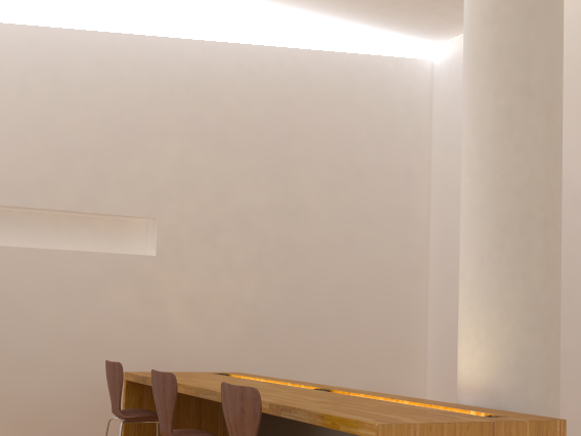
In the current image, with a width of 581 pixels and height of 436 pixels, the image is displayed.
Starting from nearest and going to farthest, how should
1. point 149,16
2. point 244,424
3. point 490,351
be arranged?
point 244,424
point 490,351
point 149,16

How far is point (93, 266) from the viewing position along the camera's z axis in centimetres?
613

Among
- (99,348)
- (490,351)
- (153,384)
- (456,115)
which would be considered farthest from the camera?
(456,115)

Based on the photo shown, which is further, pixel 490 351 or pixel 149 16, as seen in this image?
pixel 149 16

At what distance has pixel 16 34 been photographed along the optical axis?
608 cm

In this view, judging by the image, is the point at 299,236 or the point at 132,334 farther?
the point at 299,236

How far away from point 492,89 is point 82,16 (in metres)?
3.58

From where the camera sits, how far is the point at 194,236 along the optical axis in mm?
6437

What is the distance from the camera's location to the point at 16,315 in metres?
5.89

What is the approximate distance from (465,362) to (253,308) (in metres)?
3.03

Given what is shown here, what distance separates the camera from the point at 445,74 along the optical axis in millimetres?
7237

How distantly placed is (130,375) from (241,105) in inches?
86.9

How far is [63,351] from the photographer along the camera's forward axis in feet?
19.6

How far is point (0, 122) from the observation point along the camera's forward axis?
598cm

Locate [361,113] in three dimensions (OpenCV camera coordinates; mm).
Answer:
(556, -814, 7096)

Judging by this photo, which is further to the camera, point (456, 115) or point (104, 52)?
point (456, 115)

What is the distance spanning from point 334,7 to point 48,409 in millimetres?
3415

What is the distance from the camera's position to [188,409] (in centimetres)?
576

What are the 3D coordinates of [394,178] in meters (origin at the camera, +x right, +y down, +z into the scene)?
(0.82, -0.31, 7.16)

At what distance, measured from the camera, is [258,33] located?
693cm

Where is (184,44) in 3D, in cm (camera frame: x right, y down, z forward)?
(-75, -122, 655)

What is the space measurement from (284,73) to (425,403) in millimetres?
3743

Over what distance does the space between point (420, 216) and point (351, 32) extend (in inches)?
60.9
